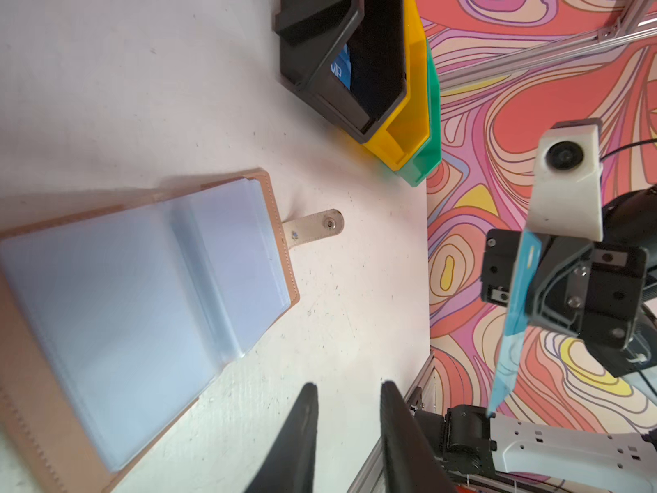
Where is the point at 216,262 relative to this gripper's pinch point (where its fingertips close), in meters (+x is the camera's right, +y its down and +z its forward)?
(-0.068, -0.041, 0.064)

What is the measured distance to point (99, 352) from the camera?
11.9 cm

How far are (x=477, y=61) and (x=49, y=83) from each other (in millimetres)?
873

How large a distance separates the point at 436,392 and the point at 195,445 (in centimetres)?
77.5

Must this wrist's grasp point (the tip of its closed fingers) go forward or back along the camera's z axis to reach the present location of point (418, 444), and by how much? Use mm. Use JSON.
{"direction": "back", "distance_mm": 29}

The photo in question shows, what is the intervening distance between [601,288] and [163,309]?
0.292m

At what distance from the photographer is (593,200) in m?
0.188

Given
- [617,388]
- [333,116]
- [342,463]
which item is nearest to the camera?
[333,116]

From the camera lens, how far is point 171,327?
14.2 cm

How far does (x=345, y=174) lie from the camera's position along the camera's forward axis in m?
0.326

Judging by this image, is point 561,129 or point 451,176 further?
point 451,176

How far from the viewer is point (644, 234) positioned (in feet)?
0.713

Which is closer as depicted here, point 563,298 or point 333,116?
point 563,298

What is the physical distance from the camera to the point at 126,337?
0.417ft

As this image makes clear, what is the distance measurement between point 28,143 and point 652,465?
2.085ft

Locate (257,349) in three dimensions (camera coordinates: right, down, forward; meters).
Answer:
(-0.050, 0.069, 0.205)

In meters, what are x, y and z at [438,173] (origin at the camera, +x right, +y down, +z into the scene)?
(0.327, -0.202, 0.781)

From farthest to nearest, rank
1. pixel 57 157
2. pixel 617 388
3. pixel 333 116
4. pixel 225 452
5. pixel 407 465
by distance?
pixel 617 388 → pixel 333 116 → pixel 225 452 → pixel 57 157 → pixel 407 465

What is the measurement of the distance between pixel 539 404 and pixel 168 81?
89.6 centimetres

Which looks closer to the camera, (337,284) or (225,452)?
(225,452)

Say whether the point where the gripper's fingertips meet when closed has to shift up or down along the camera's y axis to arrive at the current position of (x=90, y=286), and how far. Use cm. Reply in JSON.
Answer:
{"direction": "up", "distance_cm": 3.5}

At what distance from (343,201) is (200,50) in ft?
0.618

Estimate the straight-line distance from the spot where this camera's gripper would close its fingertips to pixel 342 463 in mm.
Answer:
272

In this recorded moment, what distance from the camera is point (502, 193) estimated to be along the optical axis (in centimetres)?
69.5

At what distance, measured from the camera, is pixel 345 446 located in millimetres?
312

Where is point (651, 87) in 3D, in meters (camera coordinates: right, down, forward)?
(0.723, -0.333, 0.551)

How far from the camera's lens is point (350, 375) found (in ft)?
1.071
